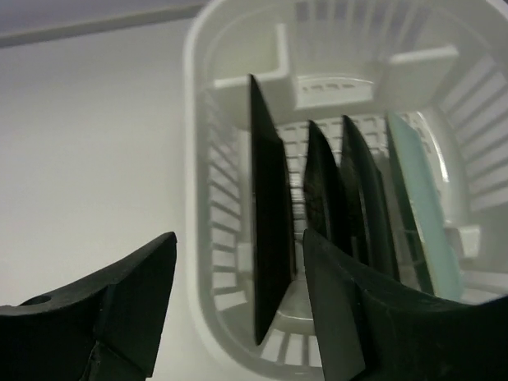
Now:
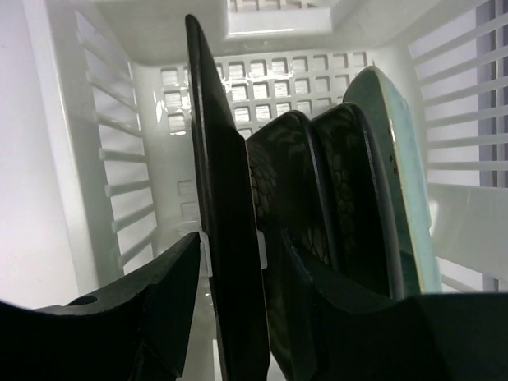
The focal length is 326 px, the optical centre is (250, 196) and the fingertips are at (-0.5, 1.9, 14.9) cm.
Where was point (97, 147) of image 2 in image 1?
[207, 176]
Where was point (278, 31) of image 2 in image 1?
[333, 103]
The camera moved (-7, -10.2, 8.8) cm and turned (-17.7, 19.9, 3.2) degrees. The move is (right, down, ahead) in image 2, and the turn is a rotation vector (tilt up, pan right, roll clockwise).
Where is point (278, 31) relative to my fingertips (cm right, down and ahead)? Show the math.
Same point in image 1: (333, 103)
Lens distortion: small
Without the rotation = (333, 103) rotated by (17.7, -19.9, -3.2) degrees = (212, -19)
Parallax in x = 212 - 278 = -66 px
Pixels from centre = 212 - 250 = -38 px
Depth = (focal length × move right - pixels from centre × move ahead) / parallax = (326 × (-7) - (-38) × 8.8) / (-66) = (-2282 - (-334.4)) / (-66) = -1947.6 / (-66) = 29.5 cm
Right of the camera = (x - centre x) × depth / focal length = (278 - 250) × 29.5 / 326 = 2.5 cm
Down from the camera = (y - centre y) × depth / focal length = (31 - 196) × 29.5 / 326 = -14.9 cm
From the fingertips = (right, down, depth) - fingertips = (2.5, -14.9, 29.5) - (-0.5, 1.9, 14.9) = (3.0, -16.8, 14.6) cm
Would the fingertips close on that exact spot? no
